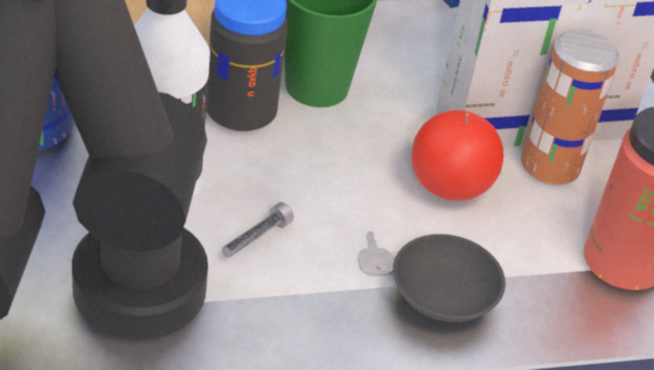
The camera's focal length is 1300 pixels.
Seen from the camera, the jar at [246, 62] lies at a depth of 1.064 meters.
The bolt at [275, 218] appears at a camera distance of 1.034 meters.
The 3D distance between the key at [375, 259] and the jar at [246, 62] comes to 0.194 meters.
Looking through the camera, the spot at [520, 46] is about 1.066 meters away.
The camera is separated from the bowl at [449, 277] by 1.021 meters.
